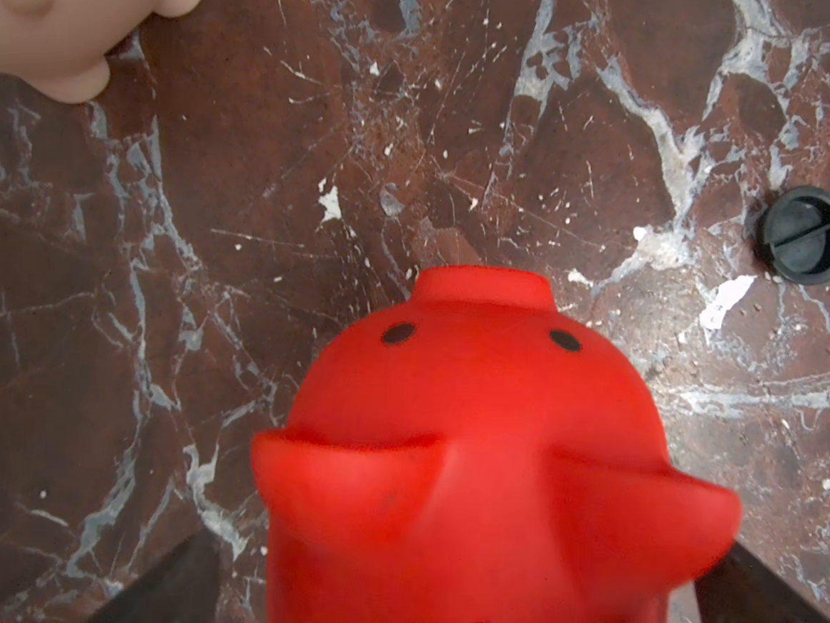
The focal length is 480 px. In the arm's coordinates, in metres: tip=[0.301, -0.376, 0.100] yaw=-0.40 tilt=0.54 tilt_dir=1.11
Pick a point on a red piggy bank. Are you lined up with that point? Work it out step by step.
Red piggy bank: pixel (487, 536)
Going straight down, the gripper lands at: (454, 557)
Error right in the picture ≈ 0.006 m
Error up in the picture ≈ 0.010 m
Picture right, in the arm's axes = (cos(yaw), sin(yaw)) = (cos(-0.40), sin(-0.40)) = (0.921, -0.389)
Picture up, in the arm's axes = (-sin(yaw), cos(yaw)) = (0.389, 0.921)
Move = error right × picture right + error up × picture up = 0.006 × (0.921, -0.389) + 0.010 × (0.389, 0.921) = (0.009, 0.007) m
Target = tip + move = (0.301, -0.376) + (0.009, 0.007) = (0.310, -0.369) m
Distance to move = √(0.009² + 0.007²) = 0.011 m
Lined up (within 0.02 m)? 0.011 < 0.02, so yes
